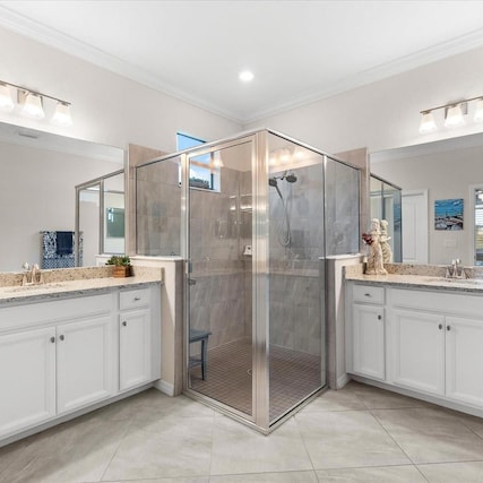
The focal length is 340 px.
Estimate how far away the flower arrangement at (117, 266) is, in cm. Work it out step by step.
Edges: (106, 264), (131, 265)
True size ≈ 22.0 cm
Size in the image = √((131 − 106)² + (265 − 264)²) = 25 px
Distance from the camera = focal length × true size / size in the image = 340 × 22.0 / 25 = 299.2 cm
